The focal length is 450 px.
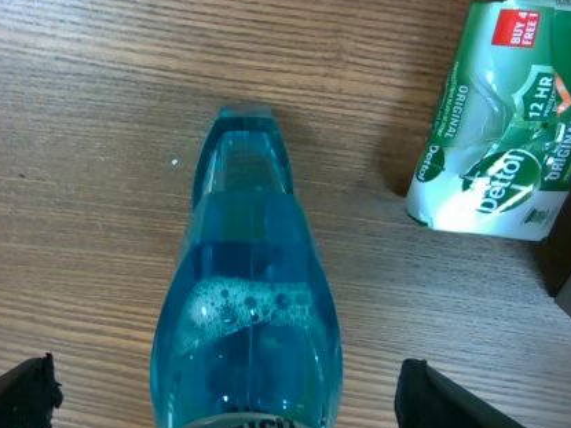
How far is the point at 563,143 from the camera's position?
176 mm

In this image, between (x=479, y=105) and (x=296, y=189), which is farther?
(x=296, y=189)

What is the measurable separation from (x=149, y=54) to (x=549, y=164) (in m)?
0.16

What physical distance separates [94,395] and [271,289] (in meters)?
0.23

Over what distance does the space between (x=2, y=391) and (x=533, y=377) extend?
0.918 feet

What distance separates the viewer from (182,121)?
0.19 metres

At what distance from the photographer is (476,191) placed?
0.18 metres

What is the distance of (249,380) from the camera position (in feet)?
0.24

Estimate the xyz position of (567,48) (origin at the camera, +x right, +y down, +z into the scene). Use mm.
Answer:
(94, -56, 164)

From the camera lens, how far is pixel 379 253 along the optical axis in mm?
226

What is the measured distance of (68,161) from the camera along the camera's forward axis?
194mm

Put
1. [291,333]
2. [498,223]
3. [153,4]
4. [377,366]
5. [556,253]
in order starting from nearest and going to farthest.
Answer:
[291,333] → [153,4] → [498,223] → [556,253] → [377,366]

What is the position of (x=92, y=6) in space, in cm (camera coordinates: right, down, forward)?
(-7.6, -8.2, 16.9)

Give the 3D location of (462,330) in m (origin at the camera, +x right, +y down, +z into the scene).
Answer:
(0.094, 0.063, 0.251)

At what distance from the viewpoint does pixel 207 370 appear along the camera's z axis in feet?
0.24

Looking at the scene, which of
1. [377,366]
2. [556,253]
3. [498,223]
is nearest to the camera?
[498,223]

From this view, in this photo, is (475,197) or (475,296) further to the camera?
(475,296)

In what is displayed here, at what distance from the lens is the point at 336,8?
17.9cm

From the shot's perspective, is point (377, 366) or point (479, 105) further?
point (377, 366)

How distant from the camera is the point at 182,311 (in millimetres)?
75

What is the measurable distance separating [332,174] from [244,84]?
56 millimetres

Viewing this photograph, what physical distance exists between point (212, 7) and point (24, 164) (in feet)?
0.36
